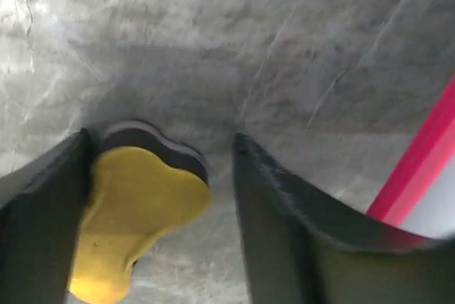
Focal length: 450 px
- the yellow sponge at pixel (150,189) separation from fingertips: 1.7 centimeters
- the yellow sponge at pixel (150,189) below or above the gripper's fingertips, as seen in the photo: below
